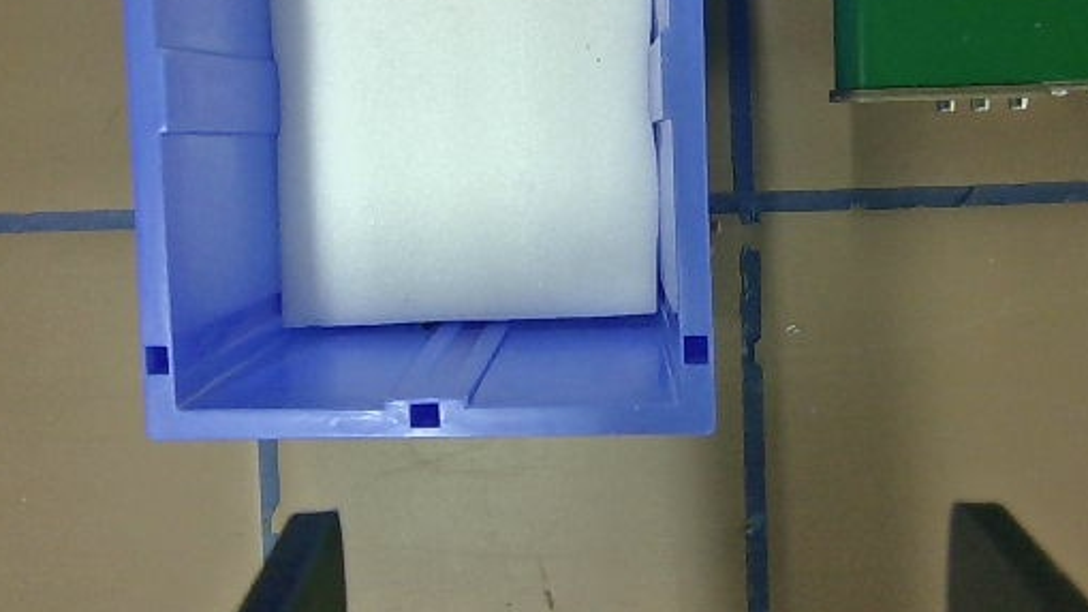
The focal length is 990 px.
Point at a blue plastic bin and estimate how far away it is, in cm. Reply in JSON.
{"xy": [229, 375], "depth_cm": 38.8}
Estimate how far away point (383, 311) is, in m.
0.449
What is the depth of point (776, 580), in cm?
48.1
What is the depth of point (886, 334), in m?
0.470
